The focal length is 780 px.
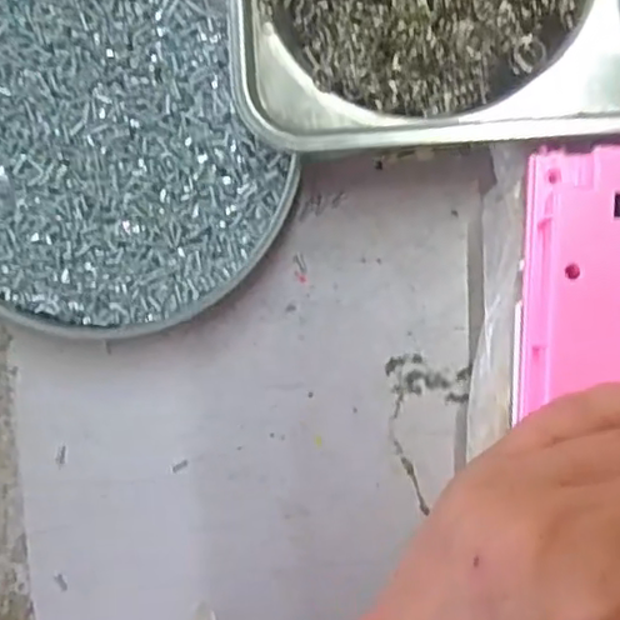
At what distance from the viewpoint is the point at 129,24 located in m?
0.281

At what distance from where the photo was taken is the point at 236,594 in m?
0.282

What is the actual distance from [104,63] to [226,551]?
6.87 inches

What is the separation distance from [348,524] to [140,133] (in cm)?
15.4

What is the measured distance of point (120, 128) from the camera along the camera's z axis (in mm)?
284

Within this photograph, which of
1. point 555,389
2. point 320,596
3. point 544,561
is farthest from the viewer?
point 320,596

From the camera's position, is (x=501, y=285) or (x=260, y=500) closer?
(x=501, y=285)

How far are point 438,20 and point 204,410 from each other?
0.498 ft

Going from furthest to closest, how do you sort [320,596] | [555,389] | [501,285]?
[320,596] > [501,285] > [555,389]

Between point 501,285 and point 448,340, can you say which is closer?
point 501,285

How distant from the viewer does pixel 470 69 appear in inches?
9.47

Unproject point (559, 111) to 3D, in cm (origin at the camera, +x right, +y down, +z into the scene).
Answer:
(7.4, -5.8, 23.3)

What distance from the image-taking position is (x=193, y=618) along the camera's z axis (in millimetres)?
284

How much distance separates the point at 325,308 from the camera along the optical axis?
283mm

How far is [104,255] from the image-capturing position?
28.2 cm

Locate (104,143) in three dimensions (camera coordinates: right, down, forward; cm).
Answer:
(-6.8, -5.4, 28.4)

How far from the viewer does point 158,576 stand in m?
0.288

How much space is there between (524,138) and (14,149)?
172mm

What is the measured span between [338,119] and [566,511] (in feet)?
0.444

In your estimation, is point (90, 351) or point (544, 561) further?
point (90, 351)

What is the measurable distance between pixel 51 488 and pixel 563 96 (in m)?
0.224

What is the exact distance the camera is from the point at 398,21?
244mm

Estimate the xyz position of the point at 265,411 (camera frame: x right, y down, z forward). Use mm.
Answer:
(-15, 38, 284)
